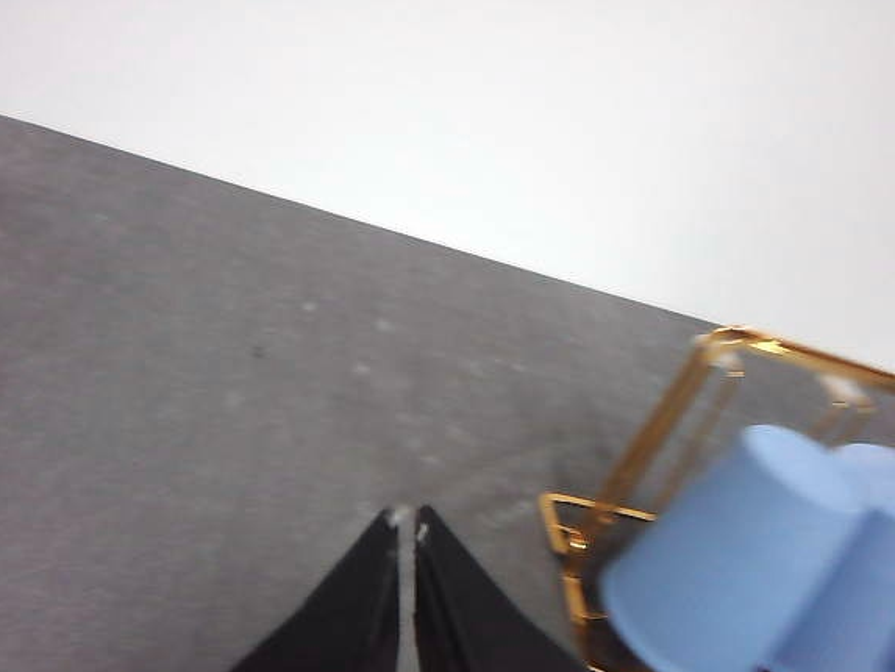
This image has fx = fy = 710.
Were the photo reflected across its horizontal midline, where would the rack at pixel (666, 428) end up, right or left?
Right
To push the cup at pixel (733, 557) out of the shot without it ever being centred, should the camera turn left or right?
Left
